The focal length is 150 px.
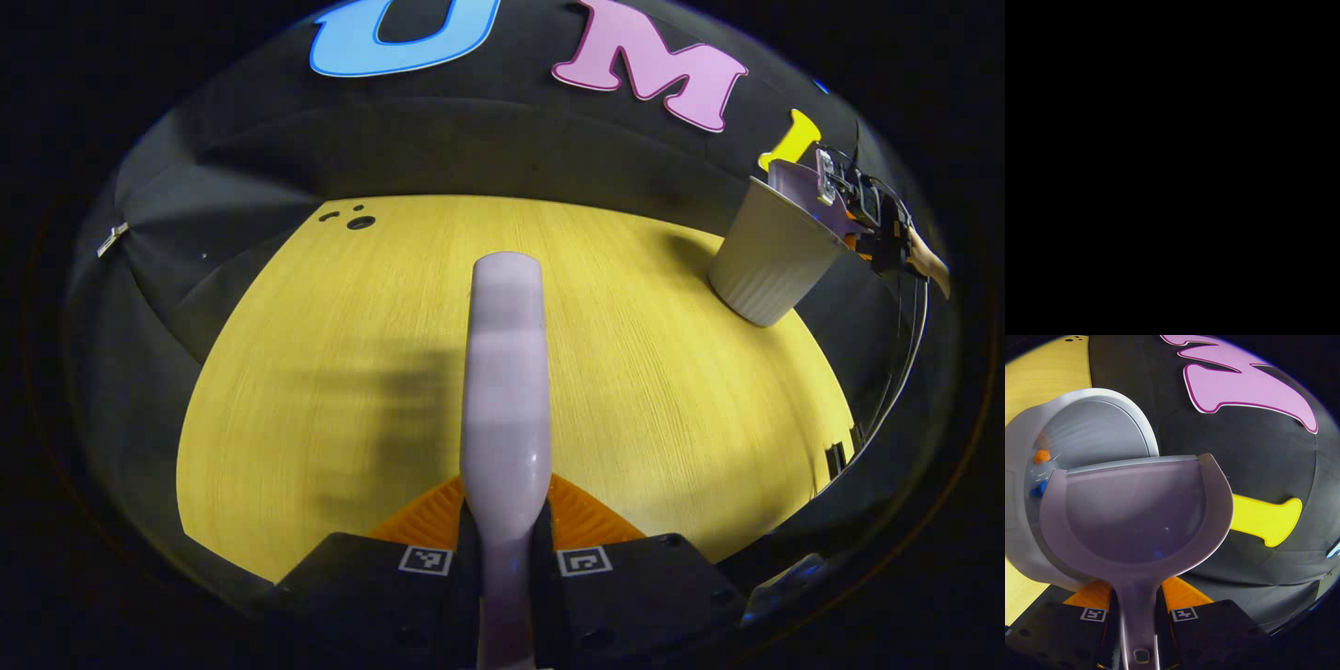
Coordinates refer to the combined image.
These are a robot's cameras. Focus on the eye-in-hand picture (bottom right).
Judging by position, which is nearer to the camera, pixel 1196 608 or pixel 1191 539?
pixel 1196 608

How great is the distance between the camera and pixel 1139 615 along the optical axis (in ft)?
0.24

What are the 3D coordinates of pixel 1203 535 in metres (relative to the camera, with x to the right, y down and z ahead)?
(0.034, 0.039, 0.153)

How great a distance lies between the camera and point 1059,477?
0.14m

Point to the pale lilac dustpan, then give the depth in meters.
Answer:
[1136,512], 0.158 meters

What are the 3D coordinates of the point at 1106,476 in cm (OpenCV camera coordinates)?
(-7.6, -3.6, 15.8)

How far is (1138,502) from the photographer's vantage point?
0.16 metres

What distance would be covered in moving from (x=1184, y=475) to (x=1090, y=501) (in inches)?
4.57

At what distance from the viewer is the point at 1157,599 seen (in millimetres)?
82

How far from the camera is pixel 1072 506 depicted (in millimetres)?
144

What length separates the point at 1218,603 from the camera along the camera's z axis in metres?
0.07

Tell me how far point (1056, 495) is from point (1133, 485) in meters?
0.09

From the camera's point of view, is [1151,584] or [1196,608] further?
[1151,584]

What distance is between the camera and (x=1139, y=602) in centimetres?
8.4

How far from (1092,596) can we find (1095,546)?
7.3cm

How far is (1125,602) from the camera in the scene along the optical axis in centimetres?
8.0

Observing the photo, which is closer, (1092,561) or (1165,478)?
(1092,561)

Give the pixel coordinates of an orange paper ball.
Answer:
(1042, 457)

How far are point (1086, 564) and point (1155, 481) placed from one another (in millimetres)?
124

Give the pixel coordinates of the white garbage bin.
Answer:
[1011,488]
